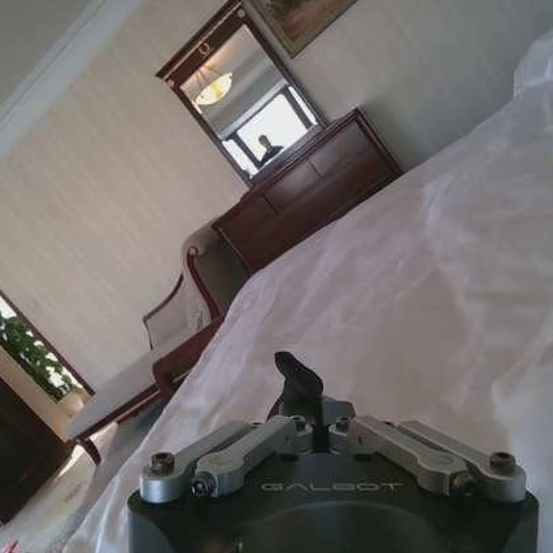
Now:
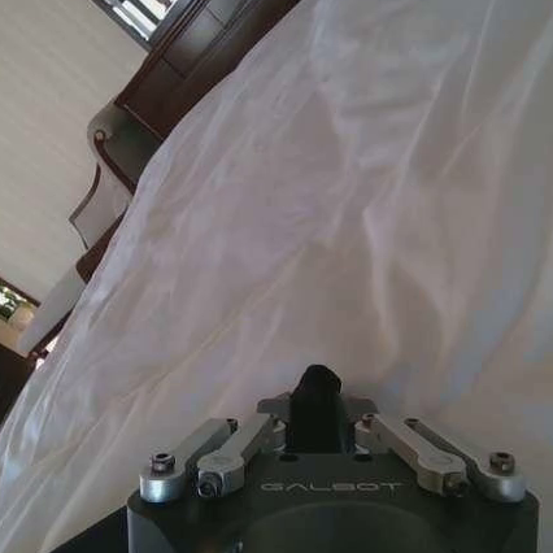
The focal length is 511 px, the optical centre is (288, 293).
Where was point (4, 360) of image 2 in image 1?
[45, 440]
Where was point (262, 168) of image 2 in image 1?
[385, 325]
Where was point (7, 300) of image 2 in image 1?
[62, 383]
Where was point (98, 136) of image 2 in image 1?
[190, 252]
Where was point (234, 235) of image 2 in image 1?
[359, 379]
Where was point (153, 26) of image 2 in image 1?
[256, 167]
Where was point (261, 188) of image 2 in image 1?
[386, 343]
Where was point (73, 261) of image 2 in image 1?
[136, 358]
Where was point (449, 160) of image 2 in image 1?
out of view
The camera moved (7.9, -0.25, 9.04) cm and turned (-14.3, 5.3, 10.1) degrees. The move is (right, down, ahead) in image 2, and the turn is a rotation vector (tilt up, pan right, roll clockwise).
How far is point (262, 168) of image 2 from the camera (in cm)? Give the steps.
In image 1: (385, 325)
Lens distortion: small
Without the rotation = (385, 325) rotated by (14.3, -5.3, -10.1) degrees = (331, 184)
Shift in x = 331 - 262 = 69 px
Pixels from centre = 331 - 288 = 43 px
Depth = (focal length · move right - pixels from centre · move ahead) / shift = (511 · 7.9 - 43 · 9.04) / 69 = (4036.9 - 388.72) / 69 = 3648.18 / 69 = 52.9 cm
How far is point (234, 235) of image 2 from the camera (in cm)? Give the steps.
In image 1: (359, 379)
Lens distortion: small
Without the rotation = (359, 379) rotated by (14.3, -5.3, -10.1) degrees = (313, 242)
Shift in x = 313 - 234 = 79 px
Pixels from centre = 313 - 288 = 25 px
Depth = (focal length · move right - pixels from centre · move ahead) / shift = (511 · 7.9 - 25 · 9.04) / 79 = (4036.9 - 226) / 79 = 3810.9 / 79 = 48.2 cm
